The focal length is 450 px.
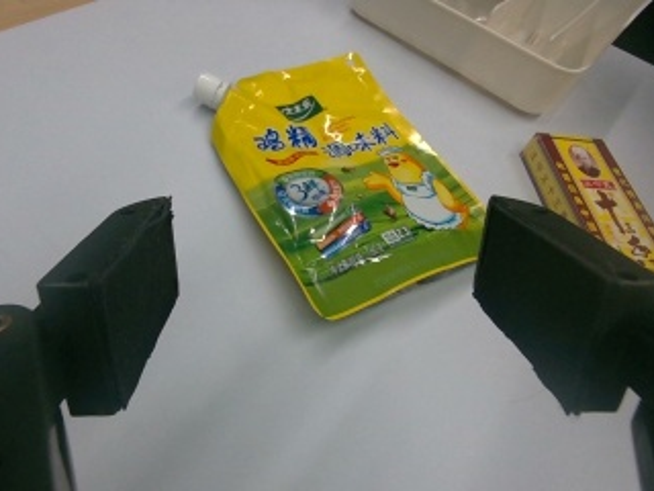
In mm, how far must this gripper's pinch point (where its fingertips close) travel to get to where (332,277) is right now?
128

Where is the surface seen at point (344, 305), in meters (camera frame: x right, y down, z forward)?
(0.008, 0.031, 0.226)

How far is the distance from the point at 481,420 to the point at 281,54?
311mm

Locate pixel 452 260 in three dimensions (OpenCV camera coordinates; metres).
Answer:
(0.071, 0.009, 0.257)

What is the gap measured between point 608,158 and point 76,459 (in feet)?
1.280

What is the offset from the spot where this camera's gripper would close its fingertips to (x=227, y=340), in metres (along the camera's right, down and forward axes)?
(-0.048, 0.052, 0.112)

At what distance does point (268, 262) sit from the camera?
0.828 ft

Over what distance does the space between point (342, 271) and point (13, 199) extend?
188 mm

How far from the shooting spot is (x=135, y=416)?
19.0 centimetres

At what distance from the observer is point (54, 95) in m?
0.288

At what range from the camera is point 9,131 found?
262mm

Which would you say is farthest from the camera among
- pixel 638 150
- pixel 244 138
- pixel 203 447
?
pixel 638 150

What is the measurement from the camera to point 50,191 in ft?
0.803

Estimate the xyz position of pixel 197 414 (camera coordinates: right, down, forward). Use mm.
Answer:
(-59, 76, 197)

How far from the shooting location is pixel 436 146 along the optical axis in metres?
0.348

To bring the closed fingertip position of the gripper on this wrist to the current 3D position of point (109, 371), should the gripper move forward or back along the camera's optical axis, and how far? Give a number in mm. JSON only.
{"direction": "back", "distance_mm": 37}

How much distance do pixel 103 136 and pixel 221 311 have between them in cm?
14.7

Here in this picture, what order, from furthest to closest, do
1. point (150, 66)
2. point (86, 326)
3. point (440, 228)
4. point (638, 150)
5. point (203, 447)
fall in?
point (638, 150) > point (150, 66) > point (440, 228) > point (203, 447) > point (86, 326)

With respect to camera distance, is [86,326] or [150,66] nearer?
[86,326]

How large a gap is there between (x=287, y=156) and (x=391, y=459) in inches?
7.25

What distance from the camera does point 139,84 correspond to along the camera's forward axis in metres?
0.313

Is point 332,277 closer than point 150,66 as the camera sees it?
Yes

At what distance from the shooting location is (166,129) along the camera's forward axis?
0.293m

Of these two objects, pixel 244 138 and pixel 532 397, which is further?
pixel 244 138

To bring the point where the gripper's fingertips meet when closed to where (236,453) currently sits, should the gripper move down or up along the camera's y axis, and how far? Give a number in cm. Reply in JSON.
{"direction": "down", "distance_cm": 9.6}

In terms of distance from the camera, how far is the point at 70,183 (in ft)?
0.823

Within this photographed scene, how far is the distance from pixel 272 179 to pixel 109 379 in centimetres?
20.6
